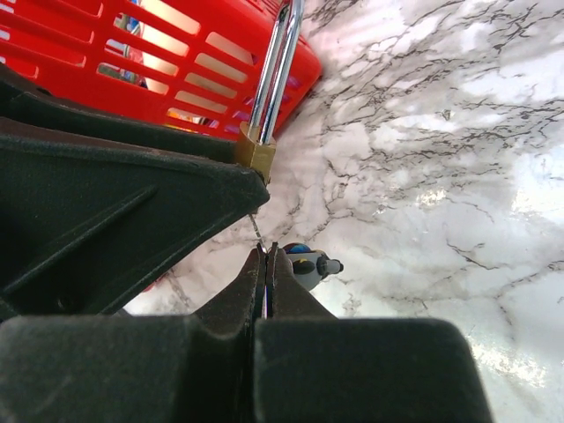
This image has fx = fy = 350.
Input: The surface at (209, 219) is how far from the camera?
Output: Roughly 11.5 centimeters from the viewpoint.
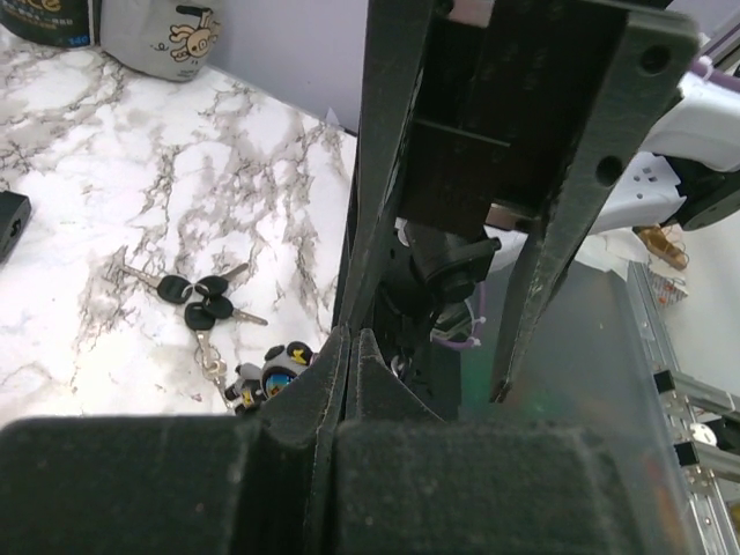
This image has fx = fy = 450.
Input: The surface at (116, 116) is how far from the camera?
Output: Roughly 47.2 centimeters from the viewpoint.
